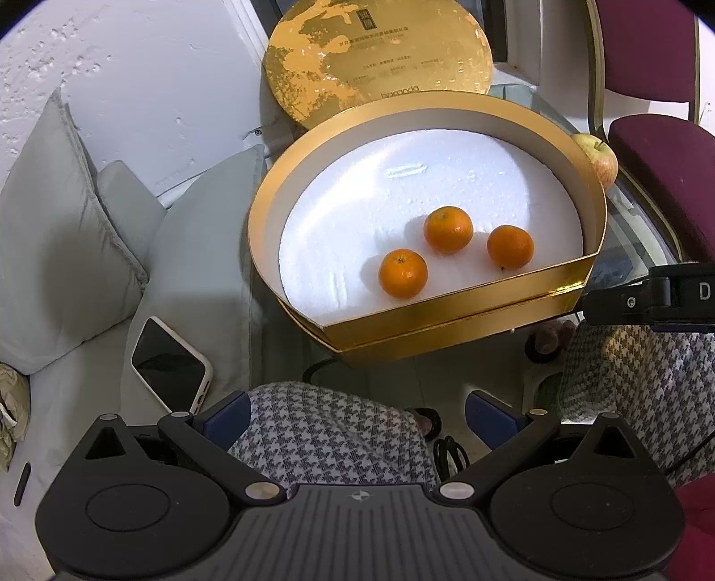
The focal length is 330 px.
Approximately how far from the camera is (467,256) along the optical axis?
314mm

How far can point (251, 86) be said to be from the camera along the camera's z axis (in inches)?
17.89

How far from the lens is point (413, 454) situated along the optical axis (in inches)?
10.88

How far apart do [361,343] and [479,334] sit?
0.104m

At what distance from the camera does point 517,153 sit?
361 millimetres

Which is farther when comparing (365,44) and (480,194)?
(365,44)

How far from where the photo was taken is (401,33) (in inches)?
14.97

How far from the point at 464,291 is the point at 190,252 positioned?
0.389m

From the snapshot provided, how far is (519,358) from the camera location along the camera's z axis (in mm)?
612

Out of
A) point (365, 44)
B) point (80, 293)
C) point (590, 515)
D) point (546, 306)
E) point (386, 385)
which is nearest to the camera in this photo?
point (590, 515)

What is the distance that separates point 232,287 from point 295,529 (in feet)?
1.237

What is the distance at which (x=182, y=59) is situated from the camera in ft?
1.216

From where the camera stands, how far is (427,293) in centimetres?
30.7

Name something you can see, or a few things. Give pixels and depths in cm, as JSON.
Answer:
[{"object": "phone", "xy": [172, 364], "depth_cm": 34.9}, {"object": "gold box", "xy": [447, 309], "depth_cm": 24.0}]

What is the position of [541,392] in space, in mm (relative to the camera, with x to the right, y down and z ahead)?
(338, 147, 546)

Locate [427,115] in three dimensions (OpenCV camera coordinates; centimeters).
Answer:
(9.2, -27.8, 39.7)

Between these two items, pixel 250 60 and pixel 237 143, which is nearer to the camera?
pixel 250 60

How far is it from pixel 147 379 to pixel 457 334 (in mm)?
376
